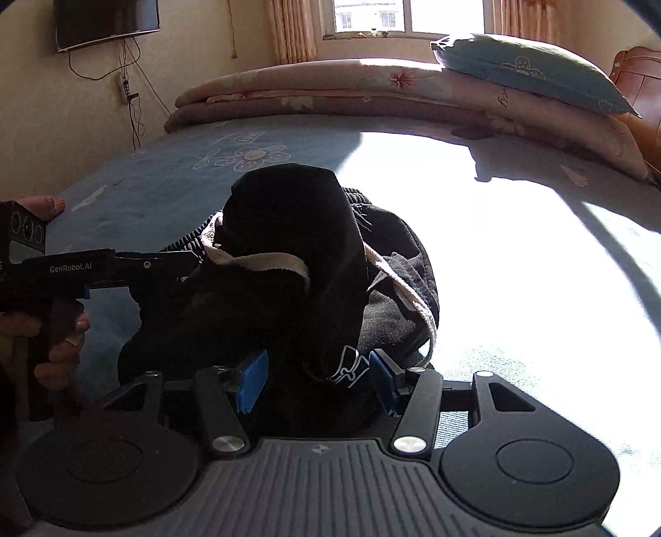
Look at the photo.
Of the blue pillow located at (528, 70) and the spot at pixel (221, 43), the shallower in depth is the blue pillow located at (528, 70).
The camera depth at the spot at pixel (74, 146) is 1119 mm.
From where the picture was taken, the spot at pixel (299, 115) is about 960 mm away.
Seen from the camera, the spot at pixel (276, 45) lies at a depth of 2029 mm.
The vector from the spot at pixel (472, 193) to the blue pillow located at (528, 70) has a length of 637 mm.
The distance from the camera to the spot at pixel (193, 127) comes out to 1094 mm.
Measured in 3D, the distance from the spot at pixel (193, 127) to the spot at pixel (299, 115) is 482 mm.
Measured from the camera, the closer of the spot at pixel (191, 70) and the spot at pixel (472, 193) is the spot at pixel (472, 193).
